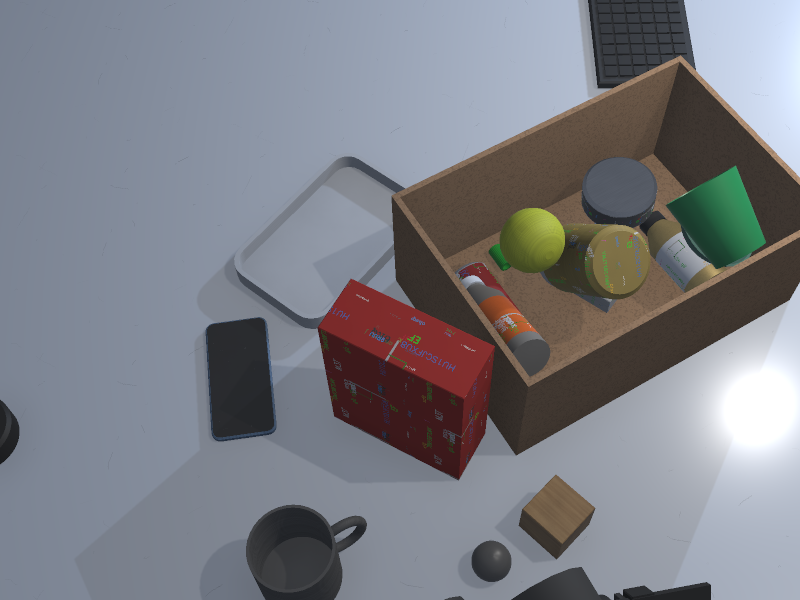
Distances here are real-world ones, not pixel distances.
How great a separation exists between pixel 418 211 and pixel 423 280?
0.07 m

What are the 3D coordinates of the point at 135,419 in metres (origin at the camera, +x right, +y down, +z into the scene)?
(-0.294, 0.133, 1.186)

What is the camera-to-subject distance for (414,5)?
4.918 ft

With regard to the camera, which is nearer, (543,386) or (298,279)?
(543,386)

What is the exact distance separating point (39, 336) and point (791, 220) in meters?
0.86

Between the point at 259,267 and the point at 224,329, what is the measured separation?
9.4 cm

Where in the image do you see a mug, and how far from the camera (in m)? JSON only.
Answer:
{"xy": [299, 553], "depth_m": 1.100}

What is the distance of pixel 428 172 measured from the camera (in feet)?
4.43

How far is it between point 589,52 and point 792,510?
0.67m

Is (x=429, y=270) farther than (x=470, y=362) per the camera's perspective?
Yes

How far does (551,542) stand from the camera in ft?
3.51

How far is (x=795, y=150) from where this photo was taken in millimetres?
1353

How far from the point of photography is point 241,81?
143.5 centimetres

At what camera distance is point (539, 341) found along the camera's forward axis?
3.500ft

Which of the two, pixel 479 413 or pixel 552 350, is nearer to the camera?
pixel 479 413

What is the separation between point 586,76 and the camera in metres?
1.42

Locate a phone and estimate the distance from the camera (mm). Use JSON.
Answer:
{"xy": [240, 379], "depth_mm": 1198}

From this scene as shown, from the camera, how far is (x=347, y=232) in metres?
1.30

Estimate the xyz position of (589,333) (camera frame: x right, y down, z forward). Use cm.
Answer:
(21.7, 3.8, 122.3)
